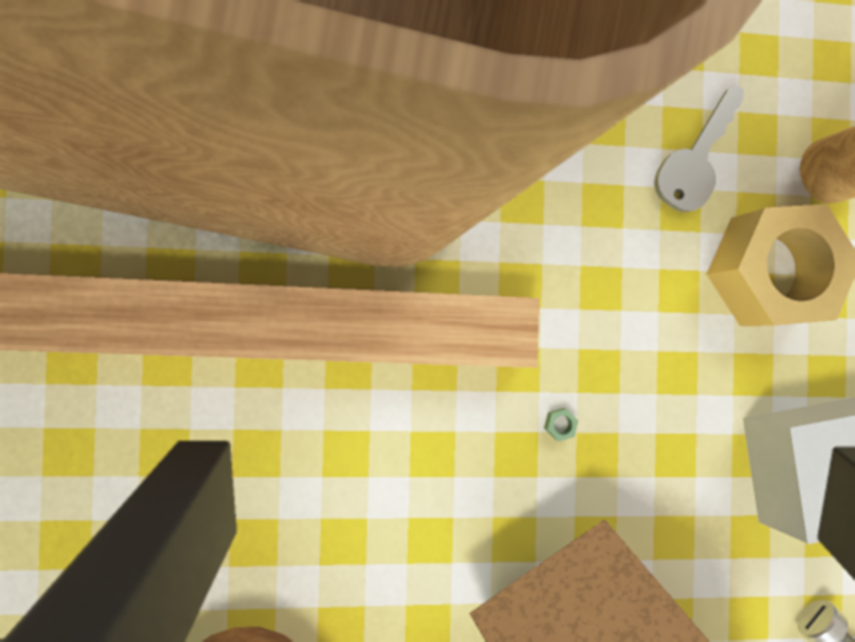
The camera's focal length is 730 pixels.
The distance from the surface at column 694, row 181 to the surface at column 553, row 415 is 9.5 cm.
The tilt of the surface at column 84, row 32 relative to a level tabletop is 90 deg.
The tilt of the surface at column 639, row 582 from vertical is 37 deg.
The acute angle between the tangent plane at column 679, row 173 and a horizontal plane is 0 deg.
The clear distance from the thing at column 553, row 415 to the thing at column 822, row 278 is 6.8 cm.
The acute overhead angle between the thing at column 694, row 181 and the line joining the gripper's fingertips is 59 deg.
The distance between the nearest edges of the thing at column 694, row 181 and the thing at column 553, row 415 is 8.0 cm.
